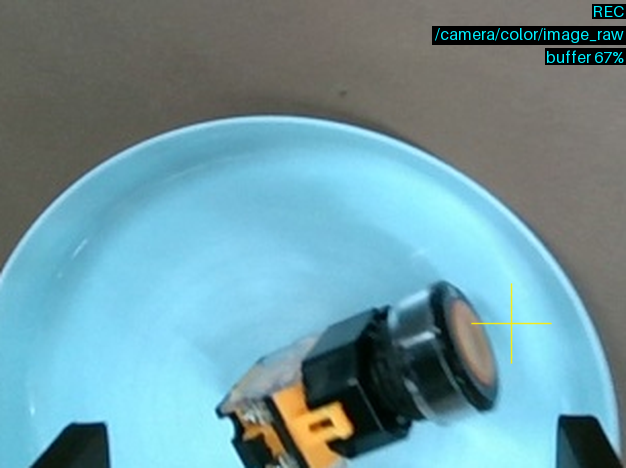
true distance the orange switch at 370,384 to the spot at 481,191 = 0.057 m
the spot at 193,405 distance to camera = 0.256 m
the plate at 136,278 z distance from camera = 0.250 m
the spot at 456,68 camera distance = 0.218 m
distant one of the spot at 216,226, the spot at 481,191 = the spot at 216,226
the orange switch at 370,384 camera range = 0.206 m
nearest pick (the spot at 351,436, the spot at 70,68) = the spot at 351,436
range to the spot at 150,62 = 0.235 m
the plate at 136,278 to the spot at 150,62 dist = 0.065 m
